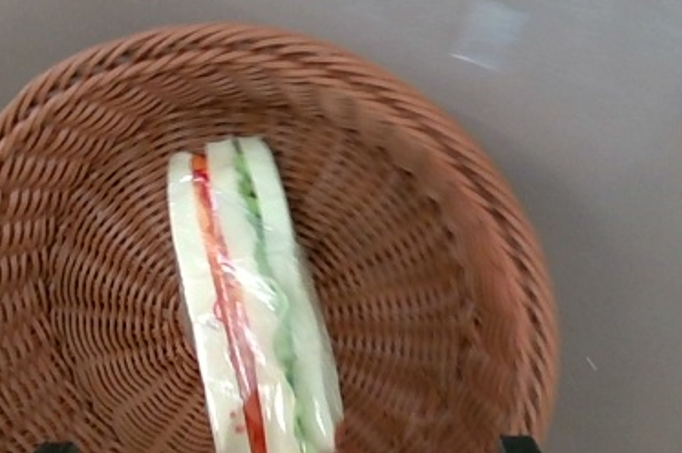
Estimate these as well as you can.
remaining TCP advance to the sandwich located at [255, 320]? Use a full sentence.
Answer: Counting only the direction the gripper points, the sandwich located at [255, 320] is ahead of the jaw tips by 12 centimetres.
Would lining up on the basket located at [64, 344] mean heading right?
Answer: no
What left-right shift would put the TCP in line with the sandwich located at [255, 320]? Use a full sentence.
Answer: Lining my fingers up with the sandwich located at [255, 320] takes a sideways move of 2 centimetres left.
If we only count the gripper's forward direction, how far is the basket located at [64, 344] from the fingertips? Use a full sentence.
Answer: Looking down the gripper's axis, the fingertips are behind the basket located at [64, 344] by 22 centimetres.
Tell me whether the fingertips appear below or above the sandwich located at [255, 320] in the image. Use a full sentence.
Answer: The fingertips appear below the sandwich located at [255, 320] in the image.
